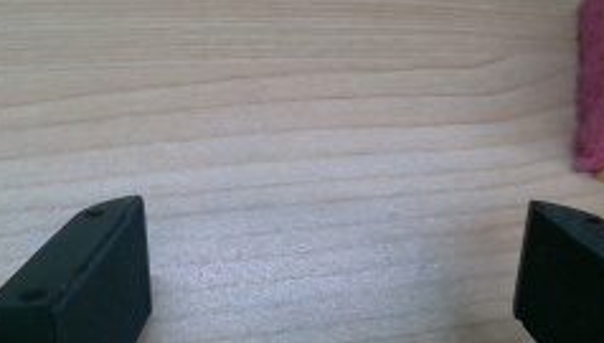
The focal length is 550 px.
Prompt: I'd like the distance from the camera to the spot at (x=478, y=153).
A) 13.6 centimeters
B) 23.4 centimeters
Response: A) 13.6 centimeters

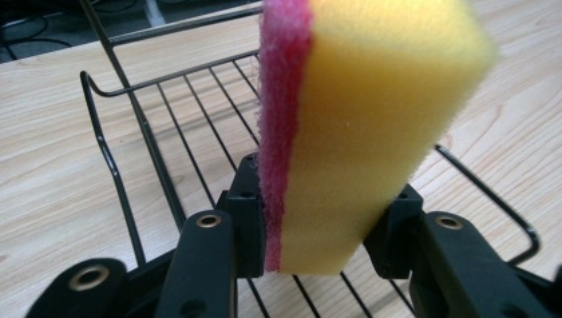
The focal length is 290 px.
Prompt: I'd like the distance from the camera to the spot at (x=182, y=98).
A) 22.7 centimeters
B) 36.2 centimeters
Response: A) 22.7 centimeters

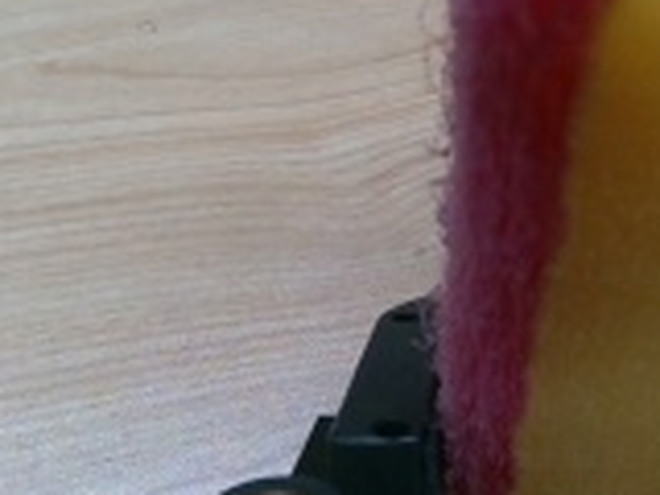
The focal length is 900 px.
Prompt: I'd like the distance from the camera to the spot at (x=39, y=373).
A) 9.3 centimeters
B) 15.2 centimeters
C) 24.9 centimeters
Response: B) 15.2 centimeters

